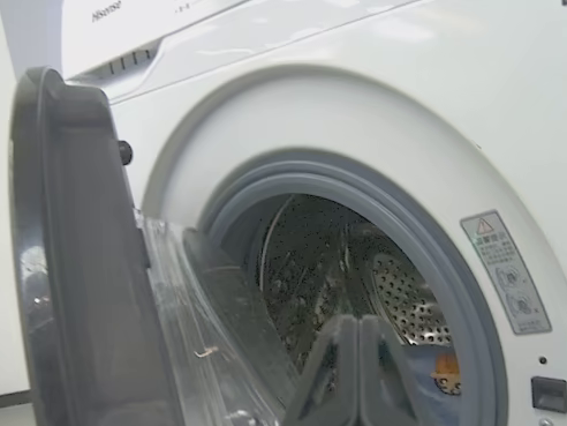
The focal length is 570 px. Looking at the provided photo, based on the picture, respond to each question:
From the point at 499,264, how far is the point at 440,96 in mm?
103

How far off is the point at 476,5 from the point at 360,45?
0.222 feet

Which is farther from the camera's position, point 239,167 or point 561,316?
point 239,167

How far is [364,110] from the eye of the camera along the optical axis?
335 millimetres

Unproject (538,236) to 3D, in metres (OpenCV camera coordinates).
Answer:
(0.139, 0.012, 0.293)

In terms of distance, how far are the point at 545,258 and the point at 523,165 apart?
2.10 inches

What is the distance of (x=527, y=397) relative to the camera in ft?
1.045

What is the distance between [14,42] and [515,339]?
1465 mm

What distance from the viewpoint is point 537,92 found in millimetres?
263

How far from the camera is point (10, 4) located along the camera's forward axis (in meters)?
1.452

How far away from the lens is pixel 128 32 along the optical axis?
16.92 inches

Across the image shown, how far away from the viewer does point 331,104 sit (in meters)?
0.347

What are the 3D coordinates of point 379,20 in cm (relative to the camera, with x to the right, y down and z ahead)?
(5.3, -10.4, 30.3)

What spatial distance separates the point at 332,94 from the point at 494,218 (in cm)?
12.2

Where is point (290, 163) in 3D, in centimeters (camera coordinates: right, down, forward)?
(0.6, -3.3, 37.7)

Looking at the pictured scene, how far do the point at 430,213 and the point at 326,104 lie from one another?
0.092 m

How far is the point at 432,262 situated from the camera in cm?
33.4

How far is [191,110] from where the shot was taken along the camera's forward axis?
15.70 inches

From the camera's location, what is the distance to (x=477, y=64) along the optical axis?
27.8 centimetres
